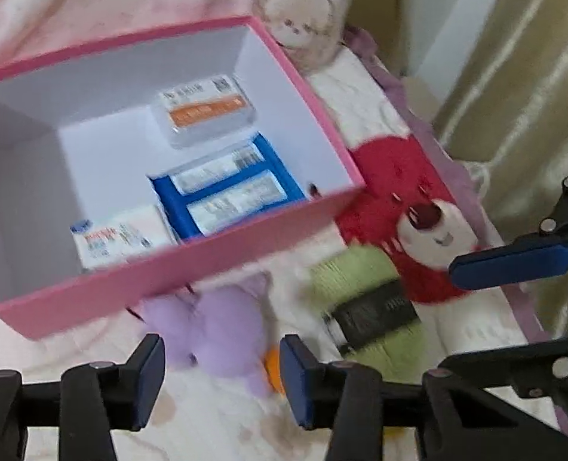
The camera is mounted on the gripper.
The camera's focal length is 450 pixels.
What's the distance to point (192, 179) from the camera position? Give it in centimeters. 40.6 cm
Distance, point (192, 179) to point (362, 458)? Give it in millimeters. 365 mm
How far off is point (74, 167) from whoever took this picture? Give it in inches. 15.4 in
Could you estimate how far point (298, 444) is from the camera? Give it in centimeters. 34.3 cm
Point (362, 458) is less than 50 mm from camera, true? no
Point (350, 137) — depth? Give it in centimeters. 50.1 cm
